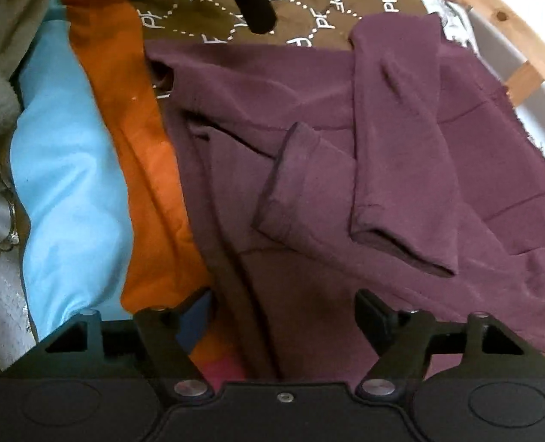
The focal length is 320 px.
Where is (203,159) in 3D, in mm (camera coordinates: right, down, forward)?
(-43, -38, 195)

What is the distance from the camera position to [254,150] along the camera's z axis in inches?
8.04

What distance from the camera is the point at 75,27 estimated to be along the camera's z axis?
20.7cm

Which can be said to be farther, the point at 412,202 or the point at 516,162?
the point at 516,162

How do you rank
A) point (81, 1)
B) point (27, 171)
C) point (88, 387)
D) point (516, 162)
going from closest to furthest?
point (88, 387)
point (27, 171)
point (81, 1)
point (516, 162)

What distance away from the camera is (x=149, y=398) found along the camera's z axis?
5.1 cm

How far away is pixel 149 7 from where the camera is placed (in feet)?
0.816

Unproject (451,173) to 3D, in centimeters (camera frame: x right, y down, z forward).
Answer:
(14.8, -3.9, 23.6)

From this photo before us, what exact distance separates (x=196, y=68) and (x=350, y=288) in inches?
7.16

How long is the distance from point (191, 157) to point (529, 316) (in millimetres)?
300

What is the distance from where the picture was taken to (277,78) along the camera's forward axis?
0.256 m

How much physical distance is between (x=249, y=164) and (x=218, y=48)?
12.3cm

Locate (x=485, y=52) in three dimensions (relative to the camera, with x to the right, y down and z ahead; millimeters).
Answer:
(378, -305, 426)

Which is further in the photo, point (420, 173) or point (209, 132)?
point (420, 173)

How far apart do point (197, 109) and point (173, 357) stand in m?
0.172

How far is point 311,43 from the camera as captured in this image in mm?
313

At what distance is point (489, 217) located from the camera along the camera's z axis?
0.879 feet

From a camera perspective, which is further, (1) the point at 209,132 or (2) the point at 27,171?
(1) the point at 209,132

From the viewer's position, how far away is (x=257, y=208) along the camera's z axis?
0.620 feet

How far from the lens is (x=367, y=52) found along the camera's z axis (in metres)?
0.316

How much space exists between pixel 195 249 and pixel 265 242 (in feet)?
0.130

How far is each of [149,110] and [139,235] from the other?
10.5 cm

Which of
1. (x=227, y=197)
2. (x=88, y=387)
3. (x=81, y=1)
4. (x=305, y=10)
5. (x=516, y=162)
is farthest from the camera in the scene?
(x=305, y=10)
